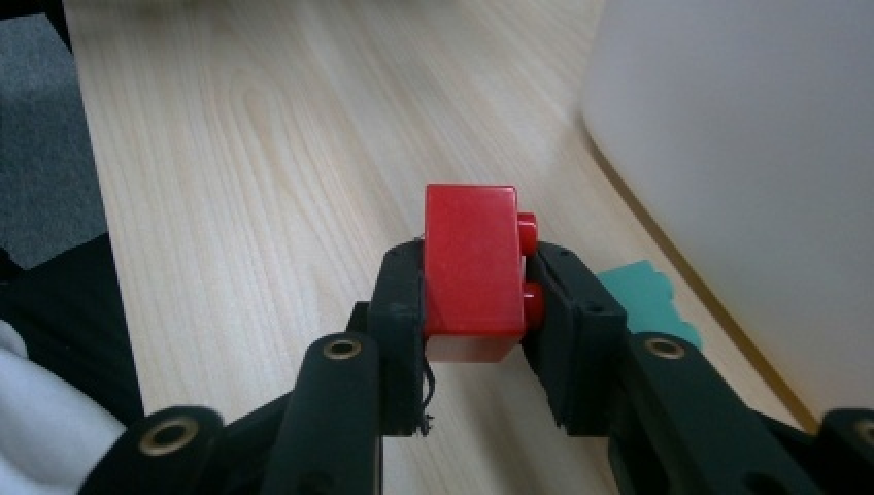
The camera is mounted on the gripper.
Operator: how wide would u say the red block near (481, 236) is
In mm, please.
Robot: 20 millimetres
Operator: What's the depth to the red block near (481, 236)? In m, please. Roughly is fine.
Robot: 0.09 metres
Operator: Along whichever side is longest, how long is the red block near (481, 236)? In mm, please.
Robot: 39 millimetres
